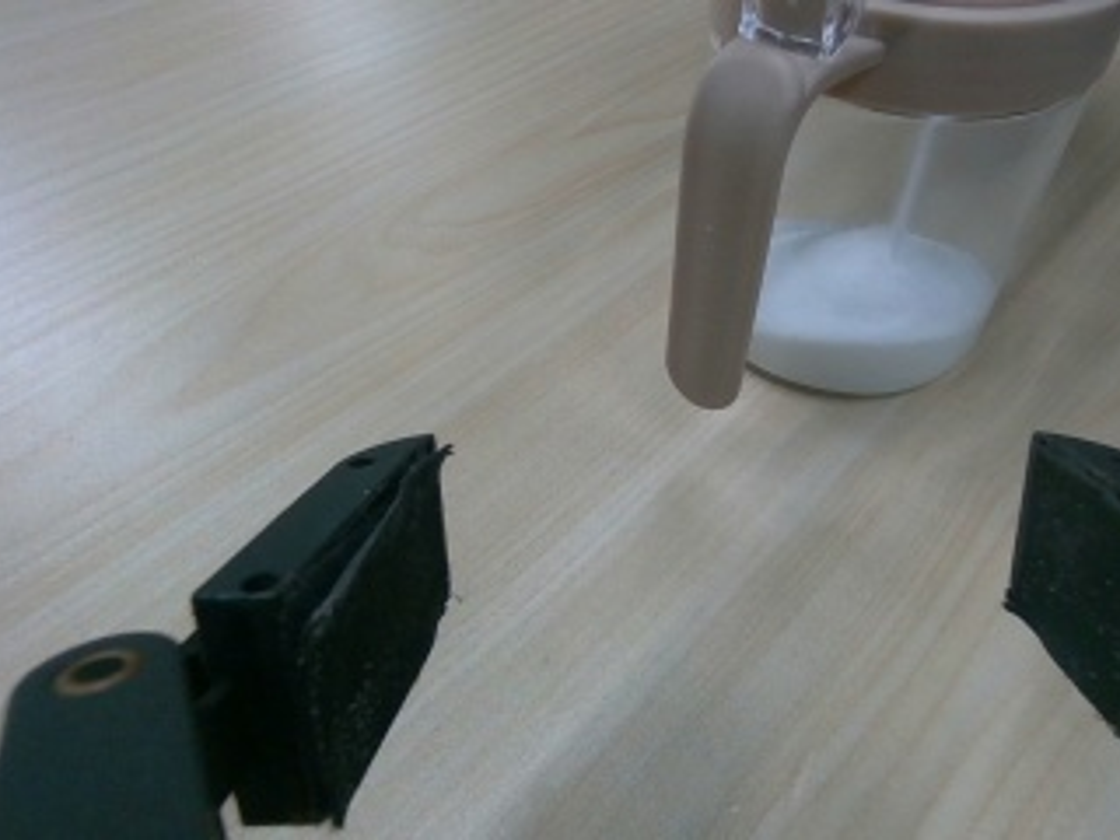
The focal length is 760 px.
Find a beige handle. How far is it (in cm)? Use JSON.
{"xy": [761, 85], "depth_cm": 11.6}
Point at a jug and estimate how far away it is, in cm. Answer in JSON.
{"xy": [838, 288], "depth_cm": 16.8}
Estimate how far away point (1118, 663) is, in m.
0.077
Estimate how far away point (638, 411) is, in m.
0.188
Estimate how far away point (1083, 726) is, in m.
0.141
